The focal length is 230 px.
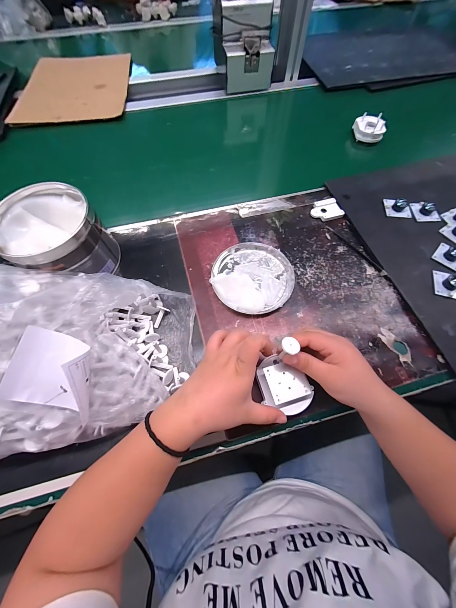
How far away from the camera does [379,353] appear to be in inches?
12.67

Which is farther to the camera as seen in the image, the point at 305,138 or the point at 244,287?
the point at 305,138

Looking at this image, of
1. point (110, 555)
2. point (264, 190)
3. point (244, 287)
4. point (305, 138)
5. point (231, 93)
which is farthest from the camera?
point (264, 190)

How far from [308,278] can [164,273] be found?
0.24 m

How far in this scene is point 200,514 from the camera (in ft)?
1.22

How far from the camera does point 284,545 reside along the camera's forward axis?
22.9cm

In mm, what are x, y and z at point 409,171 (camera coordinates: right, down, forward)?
(373, -273, 471)

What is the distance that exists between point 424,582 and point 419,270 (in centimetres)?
36.3

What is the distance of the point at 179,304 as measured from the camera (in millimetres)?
354

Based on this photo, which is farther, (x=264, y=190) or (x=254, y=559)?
(x=264, y=190)

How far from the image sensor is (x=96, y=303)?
0.27 meters

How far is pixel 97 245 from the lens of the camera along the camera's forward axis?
1.090 feet

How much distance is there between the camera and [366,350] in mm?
324

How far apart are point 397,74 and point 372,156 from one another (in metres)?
0.34

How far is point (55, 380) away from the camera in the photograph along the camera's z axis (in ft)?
0.81

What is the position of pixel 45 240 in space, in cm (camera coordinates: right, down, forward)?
(-26.5, -9.2, 33.4)

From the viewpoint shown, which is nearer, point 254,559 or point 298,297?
point 254,559

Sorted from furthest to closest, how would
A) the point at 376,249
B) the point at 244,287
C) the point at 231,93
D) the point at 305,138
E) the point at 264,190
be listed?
1. the point at 264,190
2. the point at 305,138
3. the point at 231,93
4. the point at 376,249
5. the point at 244,287

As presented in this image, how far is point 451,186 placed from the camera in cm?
44.6

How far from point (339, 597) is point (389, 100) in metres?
0.96

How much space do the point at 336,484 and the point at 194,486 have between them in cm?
25.0

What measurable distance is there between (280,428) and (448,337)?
26.9 centimetres

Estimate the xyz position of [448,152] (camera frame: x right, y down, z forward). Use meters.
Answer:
(0.521, -0.358, 0.543)
